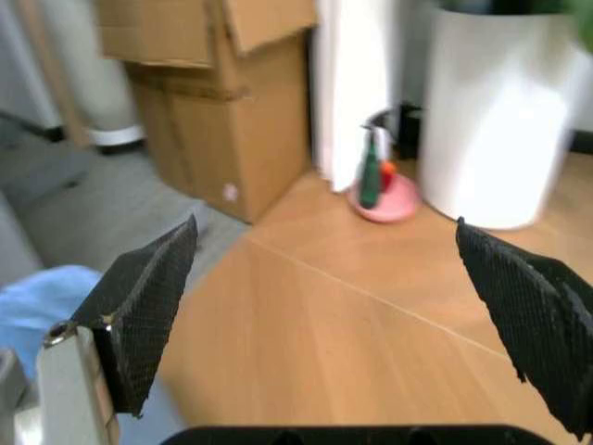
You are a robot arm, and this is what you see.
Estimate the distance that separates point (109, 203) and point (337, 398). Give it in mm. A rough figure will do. 1013
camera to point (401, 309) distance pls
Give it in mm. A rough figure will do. 685
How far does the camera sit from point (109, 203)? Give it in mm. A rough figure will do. 1126
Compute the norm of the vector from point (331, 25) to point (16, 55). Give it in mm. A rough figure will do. 1596
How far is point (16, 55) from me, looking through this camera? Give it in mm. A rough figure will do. 1442
